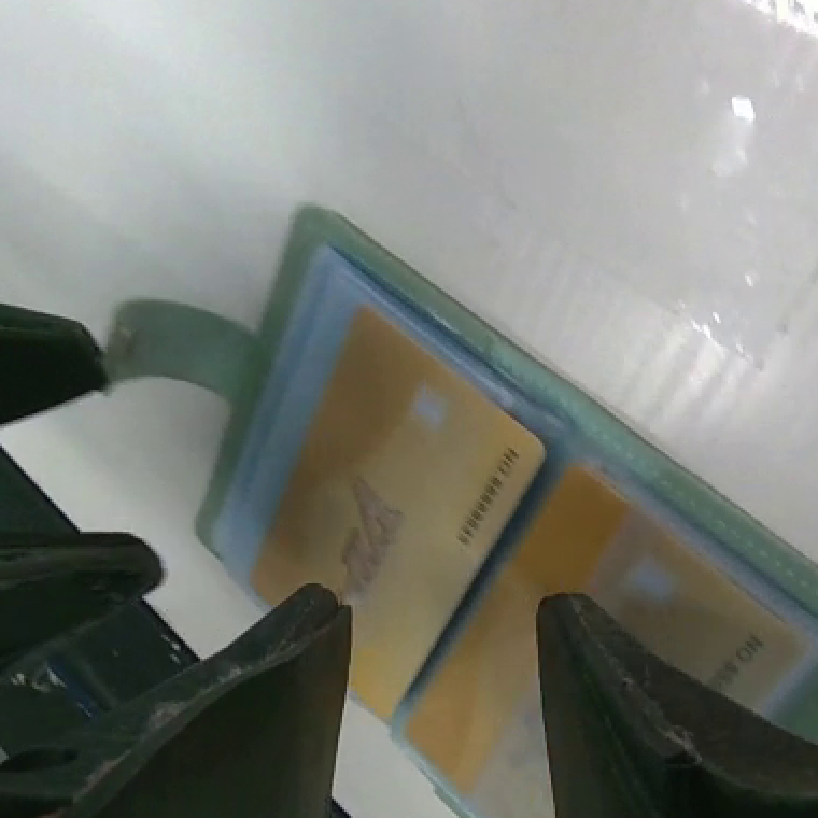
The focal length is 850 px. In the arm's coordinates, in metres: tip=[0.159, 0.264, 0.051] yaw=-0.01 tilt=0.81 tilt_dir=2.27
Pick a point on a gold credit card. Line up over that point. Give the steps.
Gold credit card: pixel (410, 478)
Where the gripper would land: (540, 544)
Error right in the image ≈ -0.034 m
Error up in the image ≈ 0.010 m
Image right, in the arm's axes = (cos(yaw), sin(yaw)) = (cos(-0.01), sin(-0.01)) = (1.000, -0.010)
Image up, in the arm's axes = (-sin(yaw), cos(yaw)) = (0.010, 1.000)
Move = error right · image right + error up · image up = -0.034 · (1.000, -0.010) + 0.010 · (0.010, 1.000) = (-0.034, 0.010) m
New position = tip + move = (0.159, 0.264) + (-0.034, 0.010) = (0.125, 0.274) m
Length of the move = √((-0.034)² + 0.010²) = 0.035 m
Lined up before moving (within 0.02 m)? 0.035 ≥ 0.02, so no
